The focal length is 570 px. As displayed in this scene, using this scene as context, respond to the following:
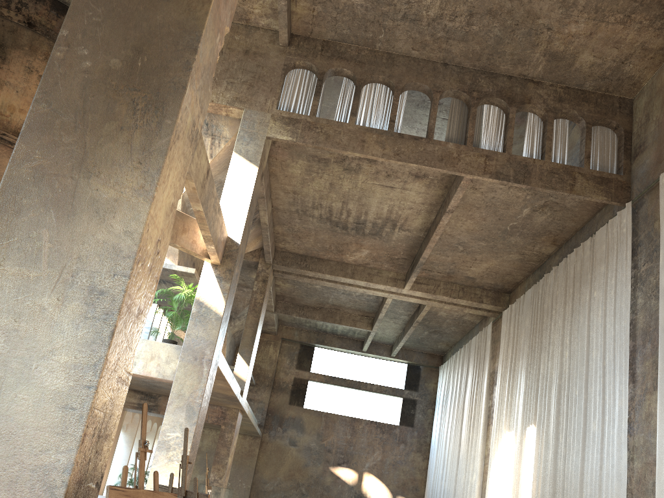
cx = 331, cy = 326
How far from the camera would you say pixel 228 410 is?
17737 mm

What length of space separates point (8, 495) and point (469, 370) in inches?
794

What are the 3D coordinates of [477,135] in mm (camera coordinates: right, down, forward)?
(3318, -4350, 12989)

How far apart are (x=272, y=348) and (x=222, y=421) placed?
10.3 meters

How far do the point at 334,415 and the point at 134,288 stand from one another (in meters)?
23.8

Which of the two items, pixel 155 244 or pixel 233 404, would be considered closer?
pixel 155 244

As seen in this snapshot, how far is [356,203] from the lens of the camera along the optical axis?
15.4 metres

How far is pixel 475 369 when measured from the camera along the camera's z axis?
69.7 feet

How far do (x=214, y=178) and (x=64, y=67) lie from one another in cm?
951

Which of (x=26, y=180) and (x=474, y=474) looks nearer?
(x=26, y=180)

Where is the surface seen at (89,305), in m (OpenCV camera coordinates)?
(-1.65, -0.14, 3.88)

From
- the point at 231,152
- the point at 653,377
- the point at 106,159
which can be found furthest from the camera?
the point at 231,152

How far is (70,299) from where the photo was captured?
3.88m

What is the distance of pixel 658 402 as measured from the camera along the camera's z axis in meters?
9.70

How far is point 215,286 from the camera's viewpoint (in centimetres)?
1118

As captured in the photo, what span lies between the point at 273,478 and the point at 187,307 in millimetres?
12679

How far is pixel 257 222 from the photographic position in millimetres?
17400

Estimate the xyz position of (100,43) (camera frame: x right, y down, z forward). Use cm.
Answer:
(-182, -222, 448)

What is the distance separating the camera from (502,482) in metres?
16.3

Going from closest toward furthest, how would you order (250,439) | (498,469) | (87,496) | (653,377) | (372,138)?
(87,496) → (653,377) → (372,138) → (498,469) → (250,439)

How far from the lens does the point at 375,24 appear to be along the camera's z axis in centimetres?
1236

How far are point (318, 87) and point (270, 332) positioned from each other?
1631 cm

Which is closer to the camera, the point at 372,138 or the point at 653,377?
the point at 653,377
